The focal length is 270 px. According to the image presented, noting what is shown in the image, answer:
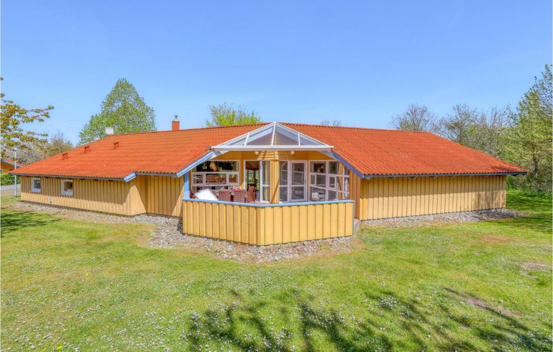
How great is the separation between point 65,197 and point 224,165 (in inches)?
367

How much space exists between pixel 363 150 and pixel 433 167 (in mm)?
3323

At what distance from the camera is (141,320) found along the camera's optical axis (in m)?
4.75

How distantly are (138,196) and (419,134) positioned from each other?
17.7 metres

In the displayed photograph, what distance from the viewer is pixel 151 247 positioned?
346 inches

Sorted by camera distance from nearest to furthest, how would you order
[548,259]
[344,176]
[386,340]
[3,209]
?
[386,340], [548,259], [344,176], [3,209]

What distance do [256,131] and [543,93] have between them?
721 inches

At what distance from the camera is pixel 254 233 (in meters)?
8.23

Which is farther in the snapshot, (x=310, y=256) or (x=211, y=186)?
(x=211, y=186)

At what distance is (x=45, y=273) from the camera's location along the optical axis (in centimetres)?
671

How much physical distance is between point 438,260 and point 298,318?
16.9 feet

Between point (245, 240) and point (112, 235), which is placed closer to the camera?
point (245, 240)

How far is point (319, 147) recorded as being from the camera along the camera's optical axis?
11.8 m

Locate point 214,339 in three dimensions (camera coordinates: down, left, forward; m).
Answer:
(2.53, 0.96, 4.23)

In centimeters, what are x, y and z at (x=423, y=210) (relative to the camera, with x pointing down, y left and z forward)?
(159, -686, 1282)

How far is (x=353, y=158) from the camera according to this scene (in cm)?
1206

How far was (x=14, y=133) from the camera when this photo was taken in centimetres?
1063

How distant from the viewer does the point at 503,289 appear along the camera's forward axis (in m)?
6.02

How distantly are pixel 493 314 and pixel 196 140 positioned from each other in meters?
13.4

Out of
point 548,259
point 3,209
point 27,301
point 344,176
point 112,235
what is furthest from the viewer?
point 3,209

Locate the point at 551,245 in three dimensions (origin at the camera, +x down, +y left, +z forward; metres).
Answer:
(2.32, -9.15, 9.11)

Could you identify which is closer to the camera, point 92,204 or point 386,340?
point 386,340

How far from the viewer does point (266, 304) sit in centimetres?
526
